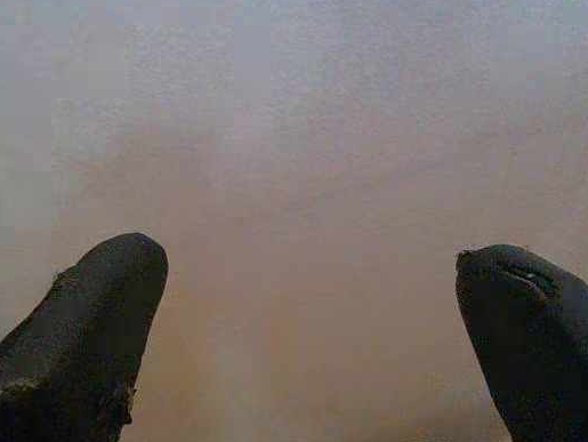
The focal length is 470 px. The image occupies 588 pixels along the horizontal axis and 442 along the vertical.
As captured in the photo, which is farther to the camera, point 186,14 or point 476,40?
point 476,40

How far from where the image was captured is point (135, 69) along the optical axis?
0.722 feet

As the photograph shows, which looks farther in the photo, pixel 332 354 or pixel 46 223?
pixel 332 354

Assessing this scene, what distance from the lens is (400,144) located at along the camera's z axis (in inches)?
11.36

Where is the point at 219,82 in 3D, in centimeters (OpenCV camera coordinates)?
(-3.8, -7.0, 23.5)

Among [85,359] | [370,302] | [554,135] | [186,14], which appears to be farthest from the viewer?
[370,302]

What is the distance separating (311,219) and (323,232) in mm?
17

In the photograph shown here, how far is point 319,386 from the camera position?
0.481 metres

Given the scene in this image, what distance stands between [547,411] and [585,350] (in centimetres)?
1.5

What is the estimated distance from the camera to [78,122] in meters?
0.231

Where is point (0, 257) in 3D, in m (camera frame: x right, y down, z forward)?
(-0.178, 0.022, 0.274)

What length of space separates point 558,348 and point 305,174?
22.6 centimetres

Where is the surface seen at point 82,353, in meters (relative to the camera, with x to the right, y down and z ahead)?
(-0.029, 0.018, 0.063)

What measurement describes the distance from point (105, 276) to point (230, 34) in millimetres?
174

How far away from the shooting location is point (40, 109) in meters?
0.221

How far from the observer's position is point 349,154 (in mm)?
285

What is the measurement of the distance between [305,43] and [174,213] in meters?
0.125

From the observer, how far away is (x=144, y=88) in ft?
0.747

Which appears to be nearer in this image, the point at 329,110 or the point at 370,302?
the point at 329,110

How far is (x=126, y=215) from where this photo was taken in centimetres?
27.5

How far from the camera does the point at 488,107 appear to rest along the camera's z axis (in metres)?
0.286

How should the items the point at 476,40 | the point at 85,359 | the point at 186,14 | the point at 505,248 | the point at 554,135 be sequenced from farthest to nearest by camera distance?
the point at 554,135 → the point at 476,40 → the point at 186,14 → the point at 505,248 → the point at 85,359

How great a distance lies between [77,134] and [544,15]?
0.834ft
